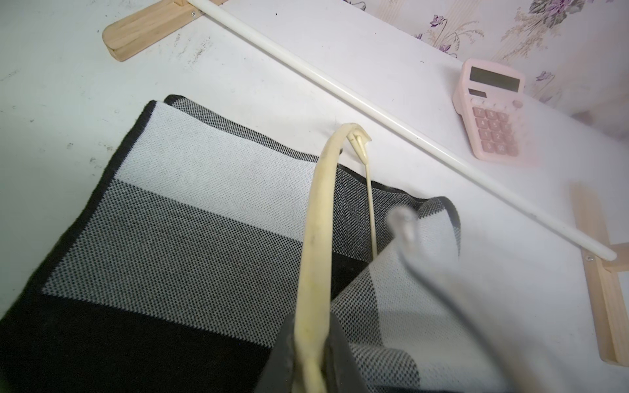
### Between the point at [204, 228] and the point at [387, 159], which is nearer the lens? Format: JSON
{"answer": "point at [204, 228]"}

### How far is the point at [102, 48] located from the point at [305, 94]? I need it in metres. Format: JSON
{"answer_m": 0.214}

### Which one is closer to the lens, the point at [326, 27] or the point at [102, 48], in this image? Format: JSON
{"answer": "point at [102, 48]"}

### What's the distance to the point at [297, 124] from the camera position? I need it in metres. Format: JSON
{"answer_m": 0.250}

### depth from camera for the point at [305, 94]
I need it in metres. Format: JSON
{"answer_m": 0.272}

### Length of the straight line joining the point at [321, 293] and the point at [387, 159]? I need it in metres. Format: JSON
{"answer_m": 0.214}

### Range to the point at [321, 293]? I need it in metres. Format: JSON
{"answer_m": 0.084}

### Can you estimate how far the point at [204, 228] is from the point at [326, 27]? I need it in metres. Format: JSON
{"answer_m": 0.334}

